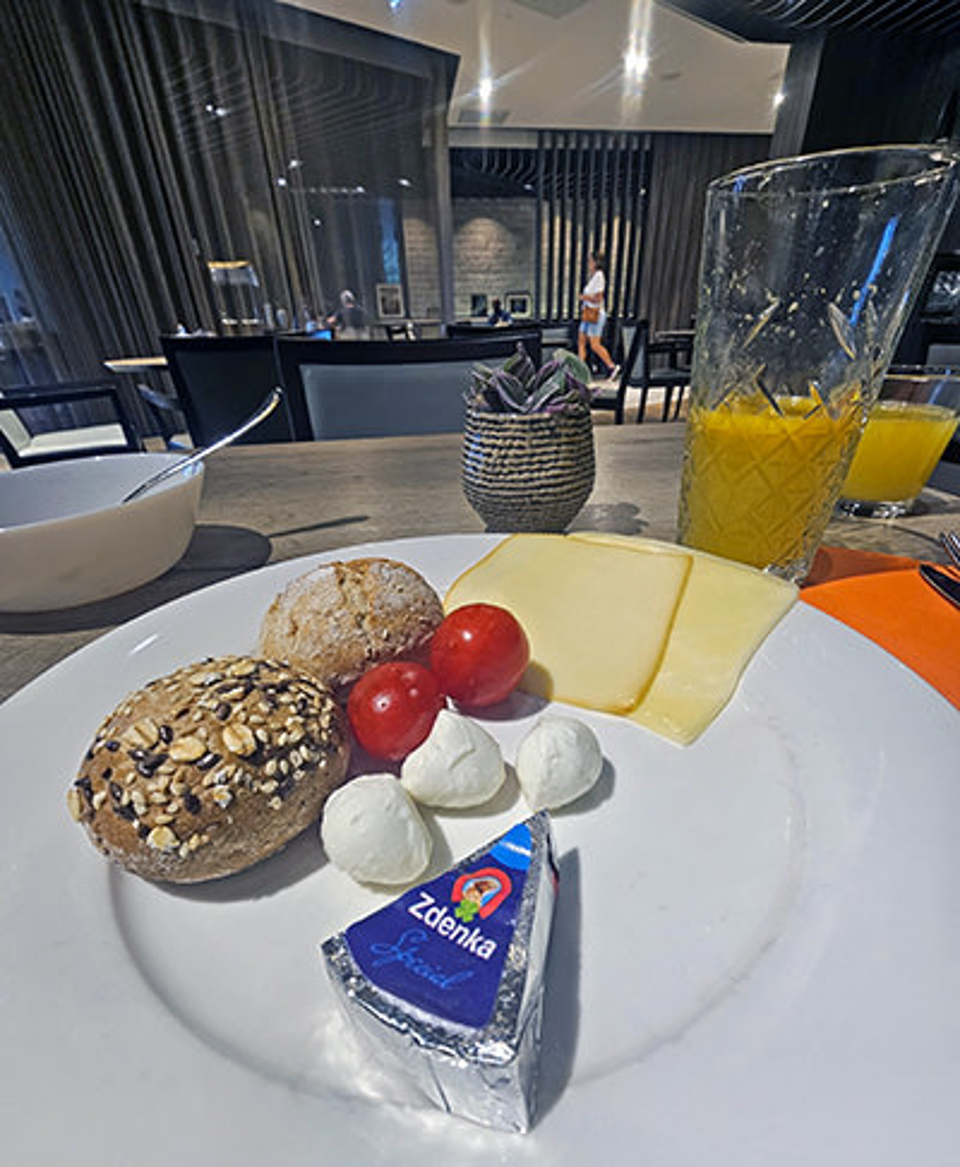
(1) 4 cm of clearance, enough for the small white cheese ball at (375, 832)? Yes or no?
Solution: Yes.
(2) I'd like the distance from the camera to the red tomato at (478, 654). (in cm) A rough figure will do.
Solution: 19 cm.
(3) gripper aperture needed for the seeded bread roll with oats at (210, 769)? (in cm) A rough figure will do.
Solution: 7 cm.
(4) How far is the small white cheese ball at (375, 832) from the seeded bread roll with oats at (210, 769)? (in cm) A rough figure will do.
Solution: 4 cm.
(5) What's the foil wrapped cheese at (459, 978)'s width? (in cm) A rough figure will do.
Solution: 4 cm.
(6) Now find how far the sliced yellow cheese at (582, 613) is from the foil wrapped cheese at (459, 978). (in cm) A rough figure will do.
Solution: 13 cm.
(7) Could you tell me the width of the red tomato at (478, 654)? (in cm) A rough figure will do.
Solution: 3 cm.
